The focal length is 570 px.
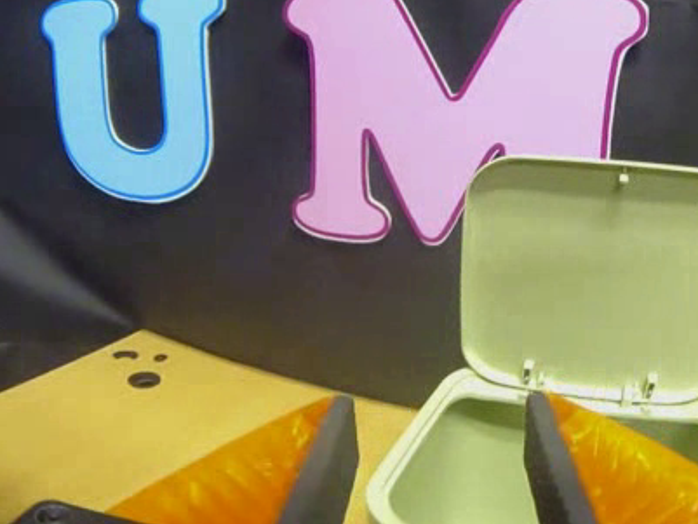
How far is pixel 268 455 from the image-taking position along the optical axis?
0.408 feet

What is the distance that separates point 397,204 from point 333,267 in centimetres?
13.3

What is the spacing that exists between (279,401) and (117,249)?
352 millimetres

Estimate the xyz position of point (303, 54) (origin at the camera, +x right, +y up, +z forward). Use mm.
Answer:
(-51, 235, 530)

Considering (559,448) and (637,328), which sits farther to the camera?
(637,328)

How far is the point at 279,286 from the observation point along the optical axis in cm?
71.7

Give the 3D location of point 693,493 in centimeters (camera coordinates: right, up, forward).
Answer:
(6.6, -5.8, 8.9)

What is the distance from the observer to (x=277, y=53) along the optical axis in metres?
0.541

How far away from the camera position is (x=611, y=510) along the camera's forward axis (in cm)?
9.1

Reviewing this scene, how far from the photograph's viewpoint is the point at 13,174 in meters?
0.817

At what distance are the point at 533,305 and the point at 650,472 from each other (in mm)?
260

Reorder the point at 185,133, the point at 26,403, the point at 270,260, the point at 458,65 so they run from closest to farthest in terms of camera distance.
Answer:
the point at 458,65 → the point at 185,133 → the point at 270,260 → the point at 26,403

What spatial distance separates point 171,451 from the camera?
0.697 m

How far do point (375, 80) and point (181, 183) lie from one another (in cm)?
29.7

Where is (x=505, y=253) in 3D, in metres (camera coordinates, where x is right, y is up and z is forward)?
(0.098, 0.005, 0.343)

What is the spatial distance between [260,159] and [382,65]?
0.636ft

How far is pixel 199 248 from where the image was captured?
2.423 ft

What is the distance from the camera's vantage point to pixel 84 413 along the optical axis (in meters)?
0.759

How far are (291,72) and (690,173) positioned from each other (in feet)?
1.359

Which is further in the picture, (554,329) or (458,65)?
(458,65)

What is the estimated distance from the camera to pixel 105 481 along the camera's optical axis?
622 mm

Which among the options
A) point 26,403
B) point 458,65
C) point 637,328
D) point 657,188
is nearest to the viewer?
point 657,188

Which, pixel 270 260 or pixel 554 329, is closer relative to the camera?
pixel 554 329
